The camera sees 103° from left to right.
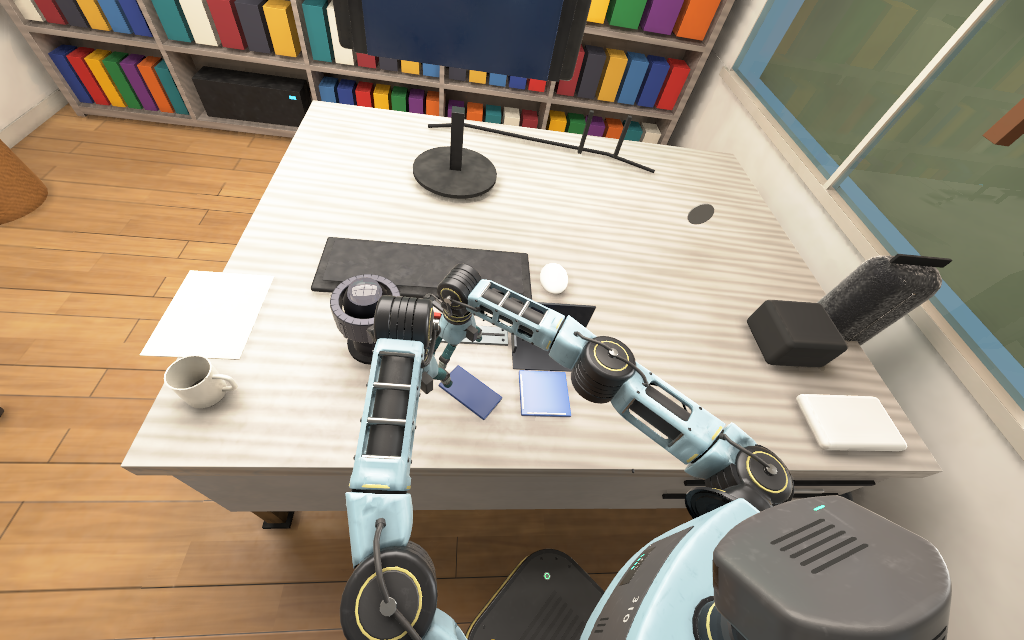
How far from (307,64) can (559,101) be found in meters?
1.564

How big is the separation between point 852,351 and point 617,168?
1114 mm

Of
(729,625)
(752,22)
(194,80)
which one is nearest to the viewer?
(729,625)

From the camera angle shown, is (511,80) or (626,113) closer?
(511,80)

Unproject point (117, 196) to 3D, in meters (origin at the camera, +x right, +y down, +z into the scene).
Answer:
(-2.198, -0.688, 2.295)

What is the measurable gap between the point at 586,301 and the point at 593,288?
67 millimetres

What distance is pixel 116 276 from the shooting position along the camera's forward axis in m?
1.983

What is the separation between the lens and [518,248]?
140.9 cm

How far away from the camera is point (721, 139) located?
8.452 ft

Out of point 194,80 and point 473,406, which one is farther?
point 194,80

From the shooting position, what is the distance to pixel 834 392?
1.235 m

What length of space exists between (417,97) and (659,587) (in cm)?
295.6

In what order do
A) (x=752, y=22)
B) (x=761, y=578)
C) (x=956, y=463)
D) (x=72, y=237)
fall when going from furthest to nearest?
(x=752, y=22) > (x=72, y=237) > (x=956, y=463) > (x=761, y=578)

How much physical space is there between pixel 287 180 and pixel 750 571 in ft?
5.365

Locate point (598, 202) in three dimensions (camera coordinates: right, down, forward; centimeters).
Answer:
(34.5, -46.9, 164.3)

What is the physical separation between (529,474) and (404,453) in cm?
59.9

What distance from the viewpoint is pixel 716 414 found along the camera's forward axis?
112.6 cm

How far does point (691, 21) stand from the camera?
2409 millimetres

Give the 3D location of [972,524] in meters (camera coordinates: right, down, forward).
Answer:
(1.401, 0.622, 1.253)

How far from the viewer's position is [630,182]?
69.57 inches

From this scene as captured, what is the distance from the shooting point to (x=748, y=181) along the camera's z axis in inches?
75.79

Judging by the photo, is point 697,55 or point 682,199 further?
point 697,55

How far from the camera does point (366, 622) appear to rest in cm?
38.4
